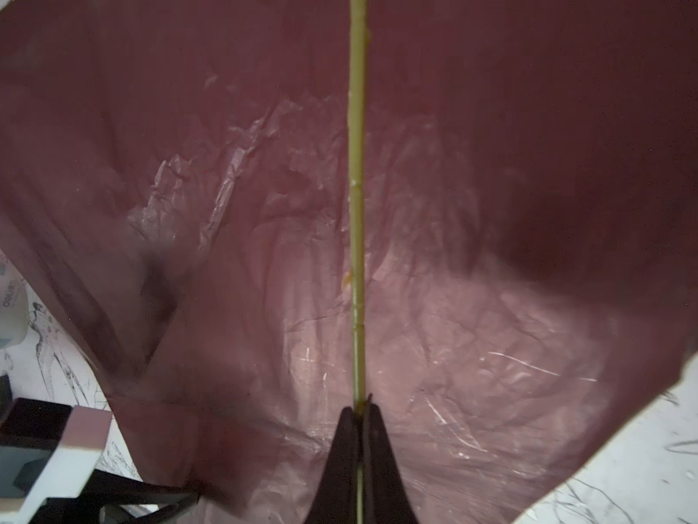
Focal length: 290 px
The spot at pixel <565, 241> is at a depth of 0.14 m.
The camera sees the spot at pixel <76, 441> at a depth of 0.16 m.
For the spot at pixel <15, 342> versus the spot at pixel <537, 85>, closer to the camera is the spot at pixel <537, 85>.
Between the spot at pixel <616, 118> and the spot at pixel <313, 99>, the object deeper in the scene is the spot at pixel <313, 99>.
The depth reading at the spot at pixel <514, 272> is 0.15 m.
